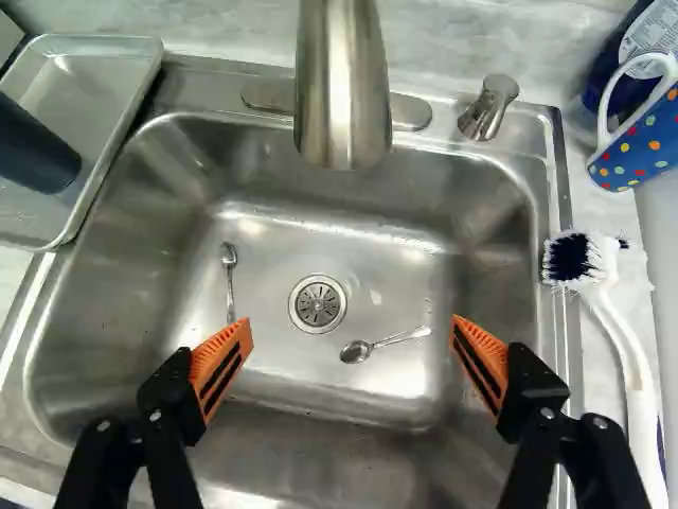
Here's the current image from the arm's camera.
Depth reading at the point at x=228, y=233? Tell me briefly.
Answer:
I'd estimate 510 millimeters.
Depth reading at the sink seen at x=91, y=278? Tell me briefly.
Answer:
I'd estimate 320 millimeters.
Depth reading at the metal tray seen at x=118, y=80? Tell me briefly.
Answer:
I'd estimate 355 millimeters.
